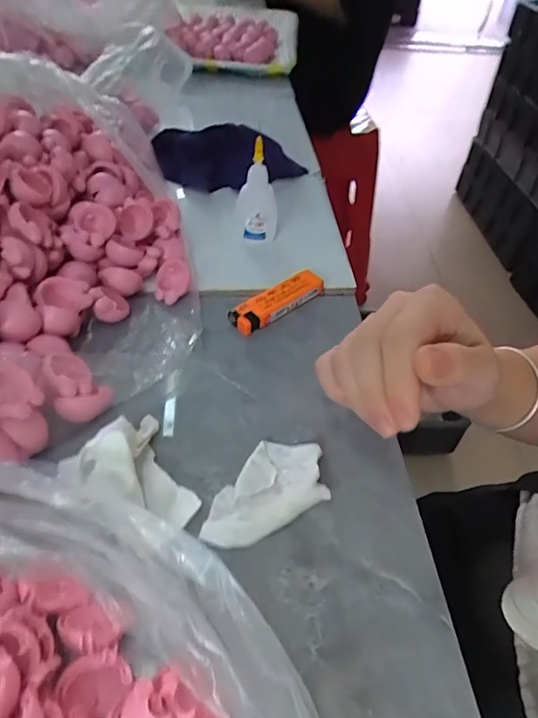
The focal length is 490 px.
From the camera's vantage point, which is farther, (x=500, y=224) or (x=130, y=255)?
(x=500, y=224)

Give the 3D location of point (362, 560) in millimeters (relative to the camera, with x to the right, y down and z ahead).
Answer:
(49, 106, 260)

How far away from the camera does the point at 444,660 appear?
0.229 metres

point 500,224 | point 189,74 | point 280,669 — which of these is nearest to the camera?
point 280,669

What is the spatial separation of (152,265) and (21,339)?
0.385 ft

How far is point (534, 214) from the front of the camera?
5.652 ft

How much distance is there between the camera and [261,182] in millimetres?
422

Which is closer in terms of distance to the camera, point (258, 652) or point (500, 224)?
point (258, 652)

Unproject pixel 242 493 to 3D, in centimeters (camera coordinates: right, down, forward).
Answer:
(-1.5, 7.5, 27.4)

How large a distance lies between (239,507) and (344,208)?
4.093 feet

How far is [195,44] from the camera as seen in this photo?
84.5 centimetres

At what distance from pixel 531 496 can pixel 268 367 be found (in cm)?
26.5

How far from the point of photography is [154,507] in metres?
0.260

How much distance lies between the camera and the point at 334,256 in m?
0.604

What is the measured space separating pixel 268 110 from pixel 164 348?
1.911 feet

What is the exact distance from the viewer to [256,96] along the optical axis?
0.751m

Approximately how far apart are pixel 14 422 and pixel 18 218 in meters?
0.147

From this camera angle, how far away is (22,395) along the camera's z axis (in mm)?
266

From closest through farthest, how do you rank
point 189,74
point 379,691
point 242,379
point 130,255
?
point 379,691
point 242,379
point 130,255
point 189,74

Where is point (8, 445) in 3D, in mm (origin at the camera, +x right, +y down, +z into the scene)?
(-141, 46, 266)

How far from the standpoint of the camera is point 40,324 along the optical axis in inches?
12.28

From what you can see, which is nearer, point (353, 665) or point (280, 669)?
point (280, 669)

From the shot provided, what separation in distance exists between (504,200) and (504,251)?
0.215 meters
